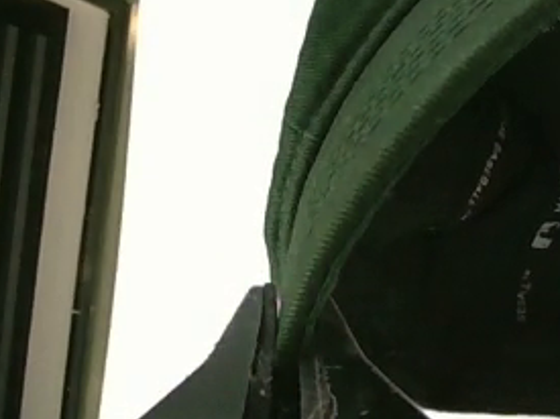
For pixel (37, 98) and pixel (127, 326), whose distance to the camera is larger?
Pixel (37, 98), I'd say.
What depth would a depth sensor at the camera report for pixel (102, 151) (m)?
Approximately 2.89 metres.
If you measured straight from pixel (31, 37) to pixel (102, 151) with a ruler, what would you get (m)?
It comes to 0.47 metres.
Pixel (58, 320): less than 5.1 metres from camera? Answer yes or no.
Yes.
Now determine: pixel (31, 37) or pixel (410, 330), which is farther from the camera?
Pixel (31, 37) is the farther one.
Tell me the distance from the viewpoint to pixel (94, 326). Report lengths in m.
Pixel (94, 326) sits about 2.92 metres away.
